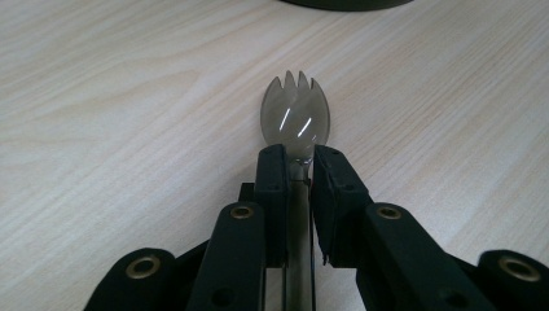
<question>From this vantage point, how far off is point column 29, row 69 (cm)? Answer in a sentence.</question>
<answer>It's roughly 13.5 centimetres from the lens.</answer>
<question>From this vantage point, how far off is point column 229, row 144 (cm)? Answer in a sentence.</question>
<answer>It's roughly 12.4 centimetres from the lens.</answer>
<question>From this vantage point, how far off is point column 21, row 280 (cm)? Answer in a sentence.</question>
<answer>It's roughly 9.8 centimetres from the lens.</answer>
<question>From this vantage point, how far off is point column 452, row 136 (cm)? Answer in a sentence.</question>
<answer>It's roughly 13.3 centimetres from the lens.</answer>
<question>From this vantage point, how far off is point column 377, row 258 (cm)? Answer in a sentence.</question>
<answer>It's roughly 6.4 centimetres from the lens.</answer>
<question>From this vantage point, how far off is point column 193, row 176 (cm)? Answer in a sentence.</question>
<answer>It's roughly 11.7 centimetres from the lens.</answer>
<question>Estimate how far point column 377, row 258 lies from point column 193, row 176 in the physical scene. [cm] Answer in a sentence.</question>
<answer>The distance is about 8.0 centimetres.</answer>
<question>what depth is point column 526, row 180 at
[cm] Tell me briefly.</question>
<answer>Looks like 12.6 centimetres.</answer>
